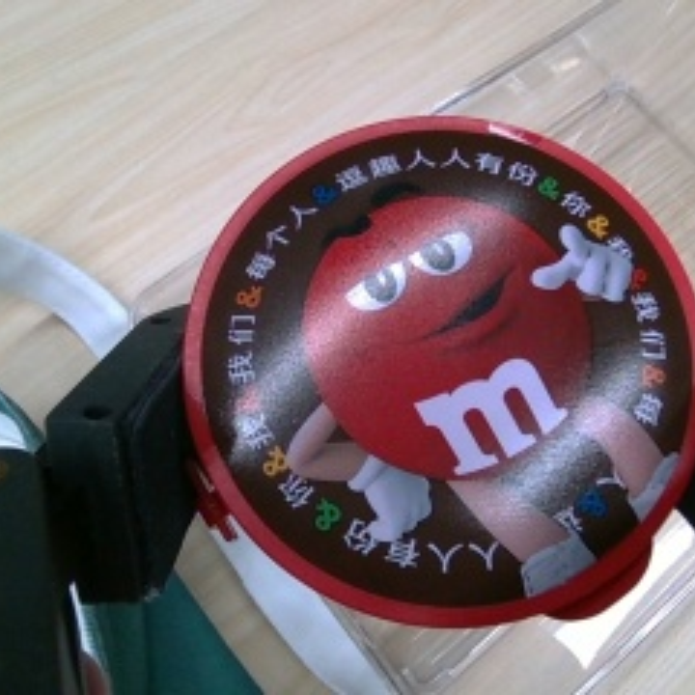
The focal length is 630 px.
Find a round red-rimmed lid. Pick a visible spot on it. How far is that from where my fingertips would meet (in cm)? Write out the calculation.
Where the fingertips would meet: at (444, 359), depth ~ 11.2 cm
Round red-rimmed lid: at (444, 351), depth ~ 8.4 cm
Ahead = object depth - fingertip depth = 8.4 - 11.2 = -2.8 cm
Right of the fingertips ~ -0.2 cm
Down from the fingertips ~ -0.1 cm
Distance = sqrt(ahead**2 + right**2 + down**2) = sqrt((-2.8)**2 + (-0.2)**2 + (-0.1)**2) = 2.8 cm
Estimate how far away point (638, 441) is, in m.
0.082
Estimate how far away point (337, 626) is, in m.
0.227
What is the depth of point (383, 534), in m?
0.078
